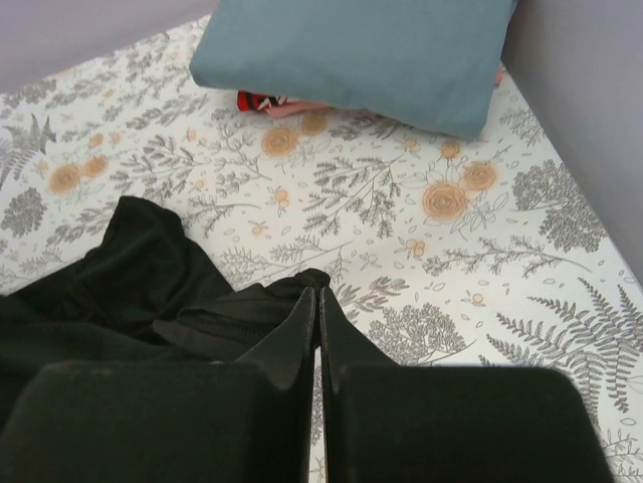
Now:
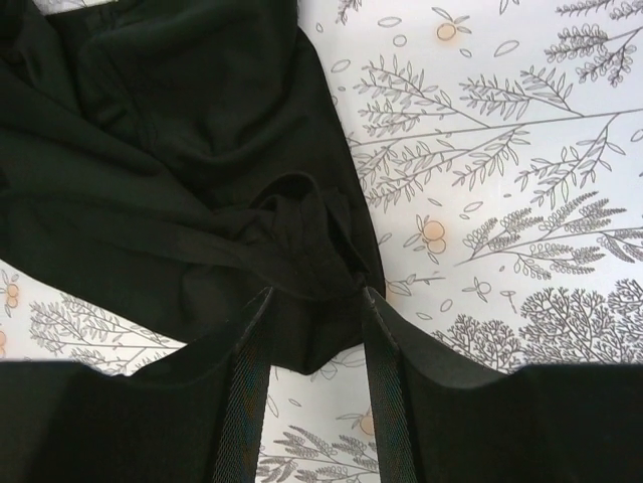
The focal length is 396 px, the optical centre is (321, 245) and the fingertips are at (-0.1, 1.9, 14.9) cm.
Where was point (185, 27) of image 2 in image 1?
[126, 256]
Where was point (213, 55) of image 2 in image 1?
[143, 265]
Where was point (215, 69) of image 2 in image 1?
[145, 271]
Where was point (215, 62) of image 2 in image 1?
[144, 268]
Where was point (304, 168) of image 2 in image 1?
[207, 299]
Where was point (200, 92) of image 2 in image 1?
[138, 286]
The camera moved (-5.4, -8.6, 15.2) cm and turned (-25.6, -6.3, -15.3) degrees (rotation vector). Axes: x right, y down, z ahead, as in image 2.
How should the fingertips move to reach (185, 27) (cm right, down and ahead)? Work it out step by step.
Same point in image 1: (126, 256)
Lens distortion: small
Without the rotation = (126, 256) rotated by (25.6, 6.3, 15.3) degrees = (187, 22)
Parallax in y = 22 - 27 = -5 px, too small to triangulate
Estimated depth ≈ 19.7 cm
Right of the camera ≈ -6.9 cm
Down from the camera ≈ -11.0 cm
Offset = (right, down, depth) - fingertips = (-6.9, -11.0, 19.7) - (-0.1, 1.9, 14.9) = (-6.8, -12.9, 4.8) cm
Between the fingers? no
